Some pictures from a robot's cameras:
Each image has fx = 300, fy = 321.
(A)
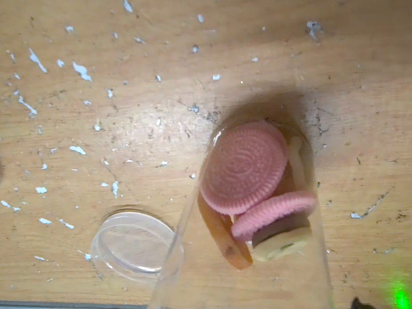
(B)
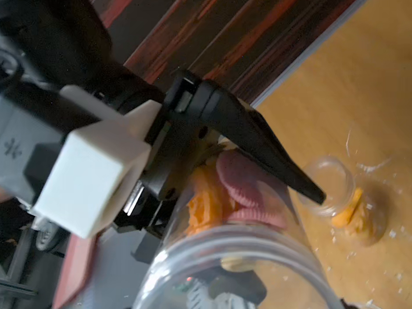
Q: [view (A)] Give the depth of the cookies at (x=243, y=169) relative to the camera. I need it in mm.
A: Seen from the camera, the cookies at (x=243, y=169) lie at a depth of 132 mm.
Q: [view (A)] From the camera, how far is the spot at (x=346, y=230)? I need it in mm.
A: The camera is separated from the spot at (x=346, y=230) by 184 mm.
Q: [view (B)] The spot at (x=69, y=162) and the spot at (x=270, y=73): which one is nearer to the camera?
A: In the comparison between the spot at (x=69, y=162) and the spot at (x=270, y=73), the closer to the camera is the spot at (x=69, y=162).
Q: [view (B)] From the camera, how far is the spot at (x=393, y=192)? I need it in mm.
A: The spot at (x=393, y=192) appears at a camera distance of 382 mm.
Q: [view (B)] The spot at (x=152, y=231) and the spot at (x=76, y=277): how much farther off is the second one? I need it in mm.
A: Along the viewing axis, the spot at (x=76, y=277) lies beyond the spot at (x=152, y=231) by 726 mm.
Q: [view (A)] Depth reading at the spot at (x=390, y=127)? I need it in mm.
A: Looking through the camera, the spot at (x=390, y=127) is about 146 mm away.
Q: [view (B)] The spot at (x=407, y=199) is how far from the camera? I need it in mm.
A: The distance between the camera and the spot at (x=407, y=199) comes out to 366 mm.
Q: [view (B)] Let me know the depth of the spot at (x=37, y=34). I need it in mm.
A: The spot at (x=37, y=34) lies at roughly 164 mm from the camera.
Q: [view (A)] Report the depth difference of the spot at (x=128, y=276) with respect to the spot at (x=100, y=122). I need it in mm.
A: The spot at (x=128, y=276) sits deeper in the scene than the spot at (x=100, y=122), by 72 mm.
